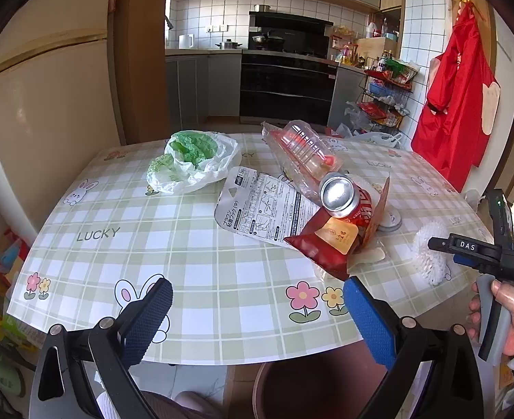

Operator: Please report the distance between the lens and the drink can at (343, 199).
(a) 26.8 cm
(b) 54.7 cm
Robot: a
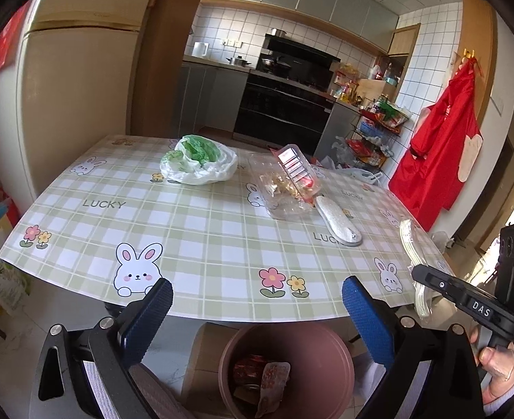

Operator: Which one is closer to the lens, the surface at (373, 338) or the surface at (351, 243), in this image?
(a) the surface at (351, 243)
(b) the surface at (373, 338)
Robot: b
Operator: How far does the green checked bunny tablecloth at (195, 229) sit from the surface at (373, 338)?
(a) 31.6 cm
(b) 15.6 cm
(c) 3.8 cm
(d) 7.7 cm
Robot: a
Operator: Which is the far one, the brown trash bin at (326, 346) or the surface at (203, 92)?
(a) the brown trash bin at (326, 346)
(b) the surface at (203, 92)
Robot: b
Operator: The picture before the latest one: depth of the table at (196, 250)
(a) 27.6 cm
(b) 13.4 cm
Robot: a
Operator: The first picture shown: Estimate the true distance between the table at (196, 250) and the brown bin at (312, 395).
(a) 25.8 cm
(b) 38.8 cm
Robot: b
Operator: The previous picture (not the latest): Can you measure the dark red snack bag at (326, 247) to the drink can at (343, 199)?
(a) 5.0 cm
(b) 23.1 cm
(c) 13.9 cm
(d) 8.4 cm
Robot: d
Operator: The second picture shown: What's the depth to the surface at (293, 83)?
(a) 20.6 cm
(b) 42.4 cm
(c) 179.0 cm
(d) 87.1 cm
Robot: c
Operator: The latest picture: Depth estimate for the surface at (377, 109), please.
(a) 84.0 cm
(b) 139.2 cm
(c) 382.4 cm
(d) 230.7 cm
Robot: b
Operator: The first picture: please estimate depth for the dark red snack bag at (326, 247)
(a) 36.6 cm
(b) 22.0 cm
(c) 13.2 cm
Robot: b
